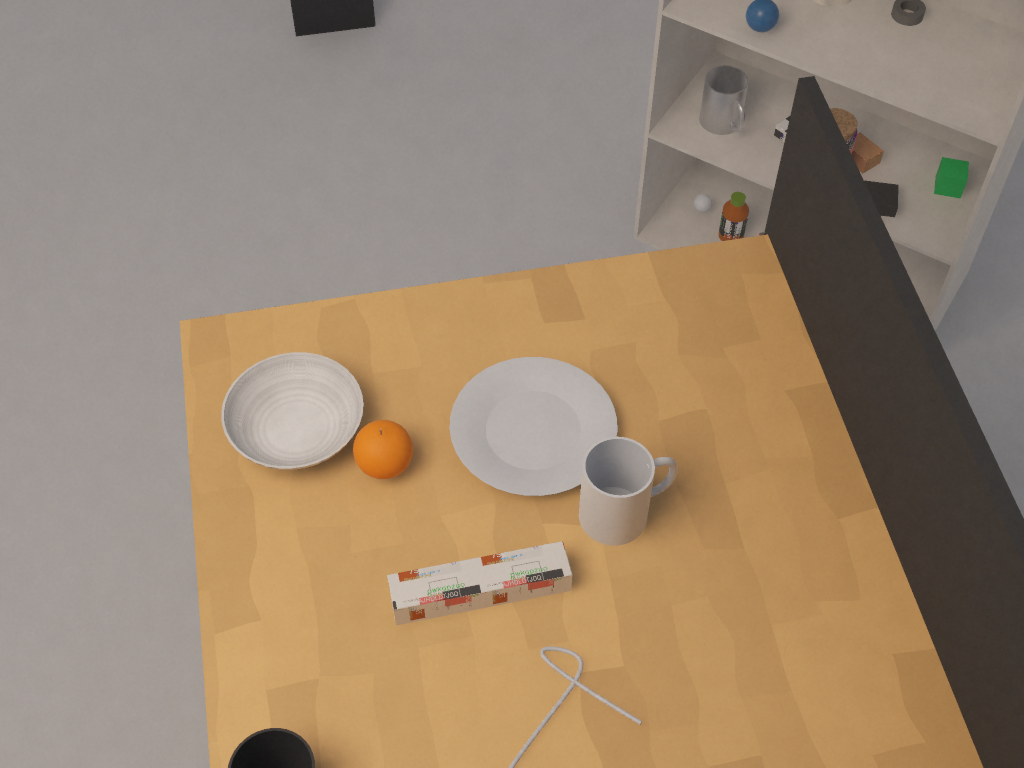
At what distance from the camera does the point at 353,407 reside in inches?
66.64

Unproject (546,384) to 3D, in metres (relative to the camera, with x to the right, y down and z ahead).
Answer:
(0.043, 0.001, 1.735)

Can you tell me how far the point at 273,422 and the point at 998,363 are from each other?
1.631 meters

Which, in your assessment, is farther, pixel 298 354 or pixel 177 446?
pixel 177 446

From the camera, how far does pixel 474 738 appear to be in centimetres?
147.2

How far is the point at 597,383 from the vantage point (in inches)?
67.92

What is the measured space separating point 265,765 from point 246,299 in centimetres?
153.5

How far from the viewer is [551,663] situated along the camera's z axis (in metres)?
1.518

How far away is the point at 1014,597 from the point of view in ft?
4.334

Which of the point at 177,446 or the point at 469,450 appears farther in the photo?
the point at 177,446

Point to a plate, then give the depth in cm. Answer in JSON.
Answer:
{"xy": [530, 424], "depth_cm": 170.4}

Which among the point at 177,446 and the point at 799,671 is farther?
the point at 177,446

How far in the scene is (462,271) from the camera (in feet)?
9.438

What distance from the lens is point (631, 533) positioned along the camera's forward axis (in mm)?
1596

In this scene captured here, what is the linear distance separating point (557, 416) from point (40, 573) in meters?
1.206

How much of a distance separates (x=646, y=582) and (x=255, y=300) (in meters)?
1.476

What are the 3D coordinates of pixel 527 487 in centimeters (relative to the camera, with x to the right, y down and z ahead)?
(1.8, 12.3, 163.9)

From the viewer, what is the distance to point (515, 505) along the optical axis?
1641 millimetres
